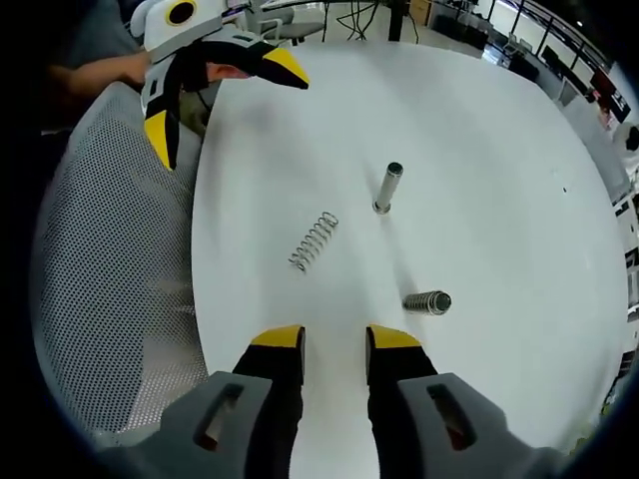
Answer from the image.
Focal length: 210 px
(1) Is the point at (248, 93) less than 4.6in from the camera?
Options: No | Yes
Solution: No
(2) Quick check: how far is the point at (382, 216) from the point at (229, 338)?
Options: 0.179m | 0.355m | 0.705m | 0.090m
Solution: 0.179m
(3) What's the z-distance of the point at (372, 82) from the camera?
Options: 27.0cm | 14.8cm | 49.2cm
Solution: 27.0cm
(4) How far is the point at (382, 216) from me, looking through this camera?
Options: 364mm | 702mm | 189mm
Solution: 189mm
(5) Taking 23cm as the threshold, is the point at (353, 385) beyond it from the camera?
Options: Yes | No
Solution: No
